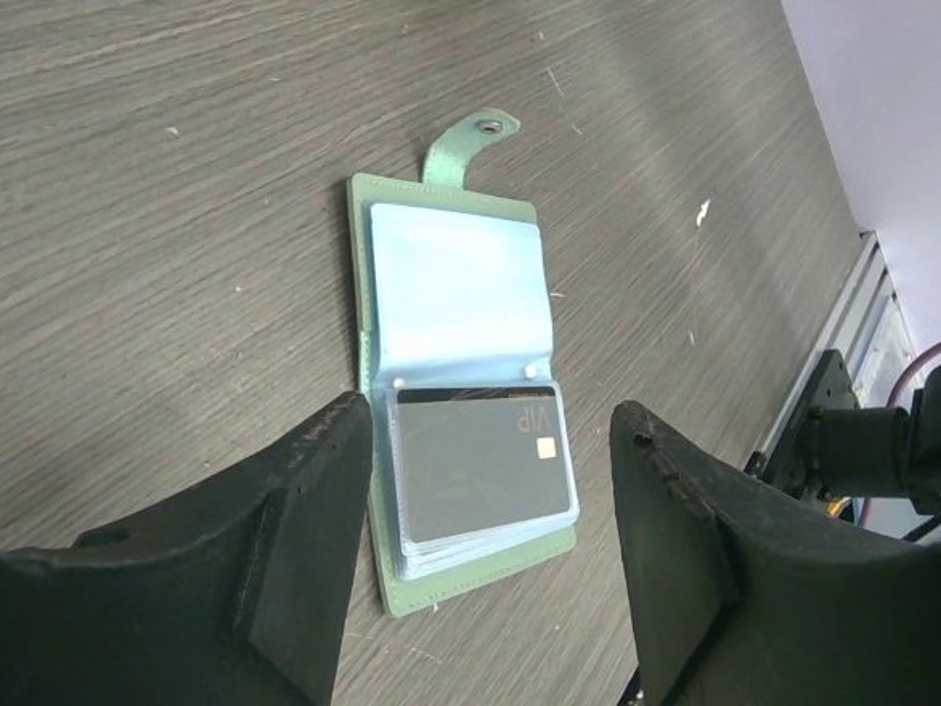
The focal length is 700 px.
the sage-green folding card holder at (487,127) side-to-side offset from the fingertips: left by 0.002m
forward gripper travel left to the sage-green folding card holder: 0.147m
